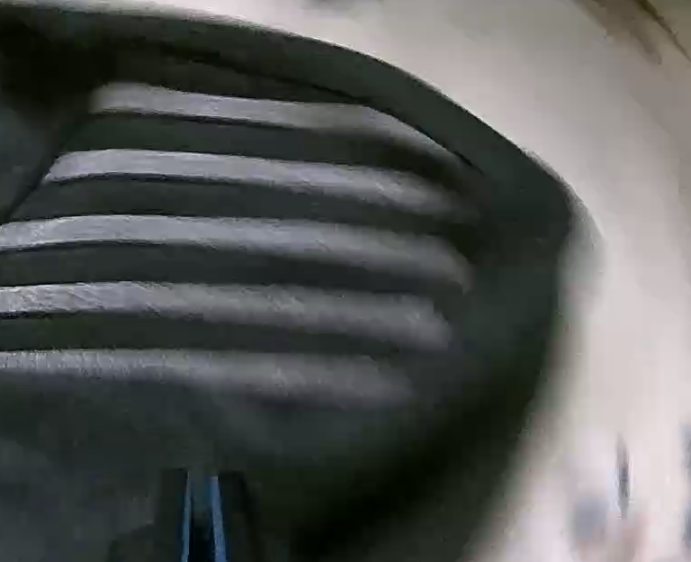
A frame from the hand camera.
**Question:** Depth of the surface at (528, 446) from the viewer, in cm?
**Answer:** The surface at (528, 446) sits about 18.5 cm away.

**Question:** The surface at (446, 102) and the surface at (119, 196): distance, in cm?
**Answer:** About 11.4 cm.

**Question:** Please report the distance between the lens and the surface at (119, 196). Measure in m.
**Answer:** Approximately 0.159 m.

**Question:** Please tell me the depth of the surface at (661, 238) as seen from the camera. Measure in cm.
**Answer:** It's 21.2 cm away.

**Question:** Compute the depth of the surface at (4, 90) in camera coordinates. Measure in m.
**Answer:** It's about 0.155 m away.

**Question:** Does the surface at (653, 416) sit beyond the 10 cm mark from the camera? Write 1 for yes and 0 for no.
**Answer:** 1

